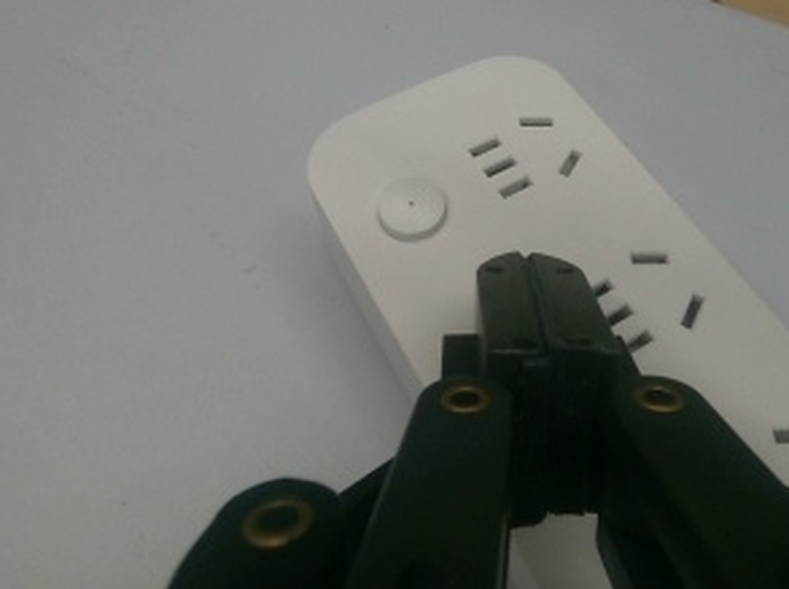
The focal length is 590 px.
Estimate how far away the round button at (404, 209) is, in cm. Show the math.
True span: about 1.4 cm
Edges: (378, 209), (445, 209)
Span in the image = 445 - 378 = 67 px
Depth = focal length * true span / span in the image = 590 * 1.4 / 67 = 12.3 cm
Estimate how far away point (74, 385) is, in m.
0.136
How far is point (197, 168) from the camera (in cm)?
16.6
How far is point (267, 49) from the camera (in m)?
0.188
